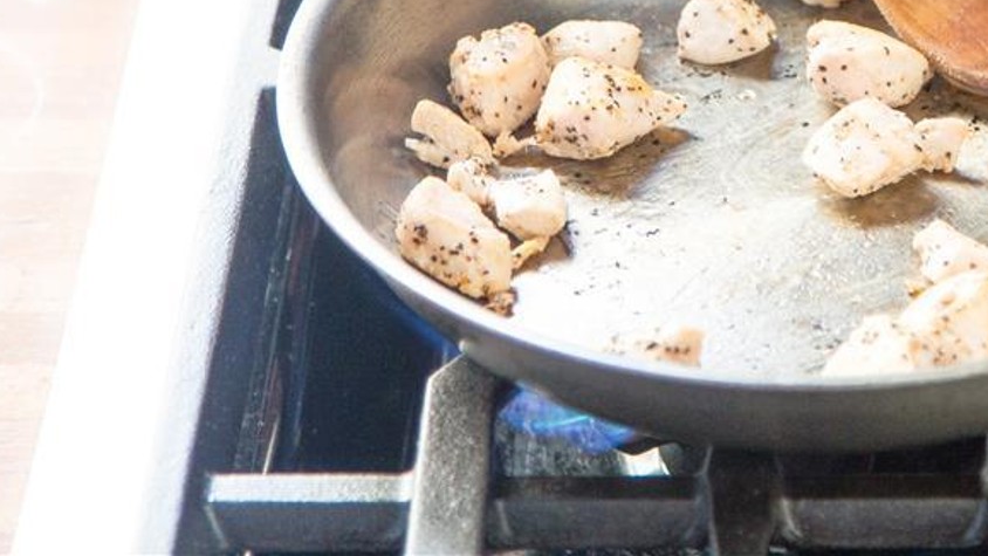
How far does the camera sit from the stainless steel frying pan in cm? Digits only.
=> 80.3
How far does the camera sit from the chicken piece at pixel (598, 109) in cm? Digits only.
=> 77.2
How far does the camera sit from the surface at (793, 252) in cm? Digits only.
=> 75.3
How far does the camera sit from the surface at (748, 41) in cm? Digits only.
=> 82.0
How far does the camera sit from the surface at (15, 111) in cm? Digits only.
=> 79.8
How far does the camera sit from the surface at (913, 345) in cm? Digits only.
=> 68.9
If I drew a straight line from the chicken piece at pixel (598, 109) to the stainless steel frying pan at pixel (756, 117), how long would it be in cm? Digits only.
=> 5.0
